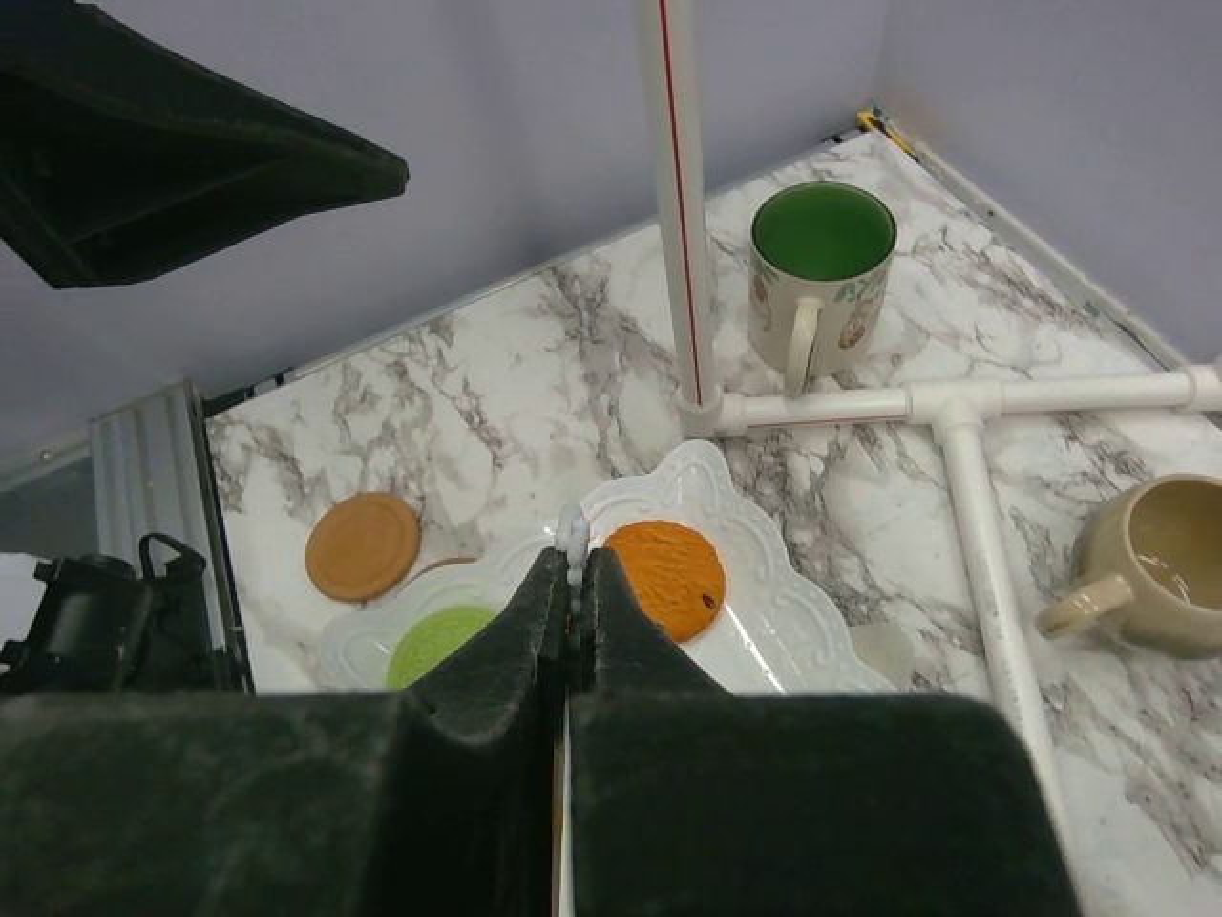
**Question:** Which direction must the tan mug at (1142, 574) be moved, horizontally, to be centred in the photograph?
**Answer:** left

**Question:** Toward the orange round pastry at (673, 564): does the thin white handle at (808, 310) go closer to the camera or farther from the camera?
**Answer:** closer

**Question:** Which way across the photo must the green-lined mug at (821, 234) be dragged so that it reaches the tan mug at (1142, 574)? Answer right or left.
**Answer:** right

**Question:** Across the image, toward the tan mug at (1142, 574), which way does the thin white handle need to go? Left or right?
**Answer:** right

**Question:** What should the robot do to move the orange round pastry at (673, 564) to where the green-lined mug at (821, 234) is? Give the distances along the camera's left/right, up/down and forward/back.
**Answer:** right 140 millimetres, then up 210 millimetres, then forward 332 millimetres

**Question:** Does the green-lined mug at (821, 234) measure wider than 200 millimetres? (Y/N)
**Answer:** N

